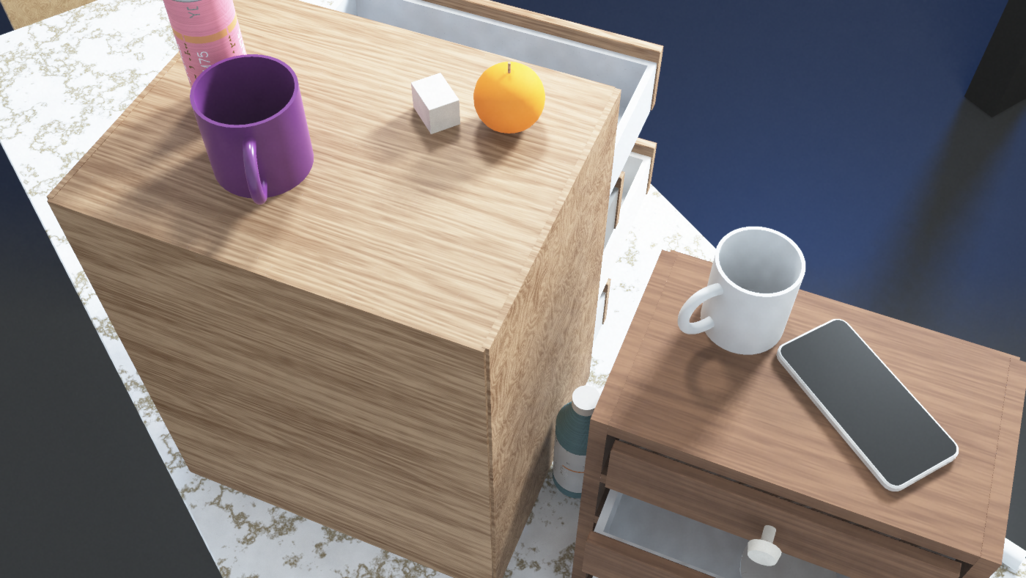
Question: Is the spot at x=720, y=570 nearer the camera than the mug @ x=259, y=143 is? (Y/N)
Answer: N.

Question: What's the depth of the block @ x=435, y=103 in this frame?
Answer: Approx. 0.895 m.

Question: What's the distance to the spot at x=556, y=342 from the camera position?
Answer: Approx. 1.035 m.

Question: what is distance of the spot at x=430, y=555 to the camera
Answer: Approx. 1.149 m.

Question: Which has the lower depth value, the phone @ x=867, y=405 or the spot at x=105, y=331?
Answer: The phone @ x=867, y=405.

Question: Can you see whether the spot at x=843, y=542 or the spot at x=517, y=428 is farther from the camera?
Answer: The spot at x=517, y=428.

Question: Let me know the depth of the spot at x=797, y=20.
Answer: Approx. 3.143 m.

